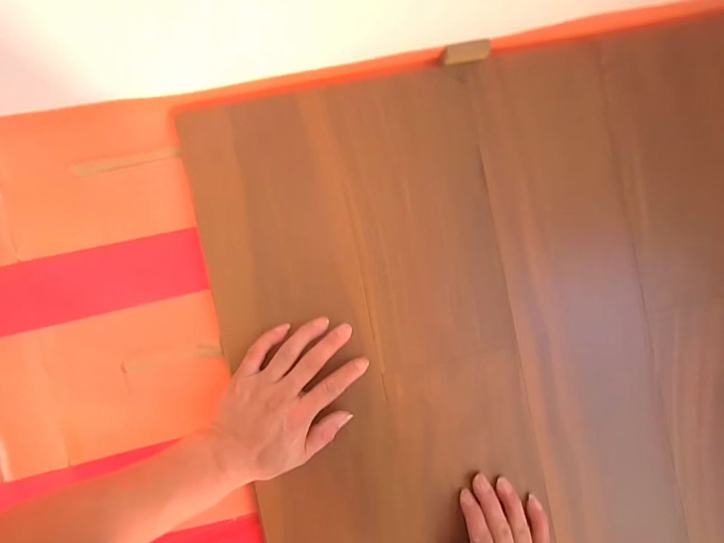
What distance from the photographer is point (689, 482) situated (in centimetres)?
48.2

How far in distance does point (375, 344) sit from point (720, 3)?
0.533 m

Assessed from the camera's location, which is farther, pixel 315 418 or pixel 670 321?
pixel 670 321

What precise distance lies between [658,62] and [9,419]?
798mm

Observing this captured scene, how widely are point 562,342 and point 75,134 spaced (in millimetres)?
559

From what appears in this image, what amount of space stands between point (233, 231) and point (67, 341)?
205mm

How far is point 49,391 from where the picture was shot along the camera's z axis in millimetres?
434

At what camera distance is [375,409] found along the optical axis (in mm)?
451

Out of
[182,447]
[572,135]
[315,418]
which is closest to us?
[182,447]

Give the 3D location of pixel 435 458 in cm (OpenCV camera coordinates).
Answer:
(8.0, 20.4, 45.7)

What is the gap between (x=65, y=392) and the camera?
43.7 centimetres

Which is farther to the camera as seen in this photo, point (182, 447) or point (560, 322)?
point (560, 322)

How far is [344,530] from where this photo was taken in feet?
1.463

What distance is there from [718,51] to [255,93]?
1.715 feet

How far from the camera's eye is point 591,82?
0.465 metres

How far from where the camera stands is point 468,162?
0.457 meters

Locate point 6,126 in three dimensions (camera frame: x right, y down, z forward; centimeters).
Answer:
(-34.6, -14.1, 41.0)

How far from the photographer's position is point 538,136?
0.461 metres

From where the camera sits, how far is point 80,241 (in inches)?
17.80

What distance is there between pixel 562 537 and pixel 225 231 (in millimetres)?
501

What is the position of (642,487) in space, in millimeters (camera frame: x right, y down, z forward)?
(323, 249, 486)

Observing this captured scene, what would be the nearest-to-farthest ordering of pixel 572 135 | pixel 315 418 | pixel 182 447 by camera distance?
pixel 182 447
pixel 315 418
pixel 572 135
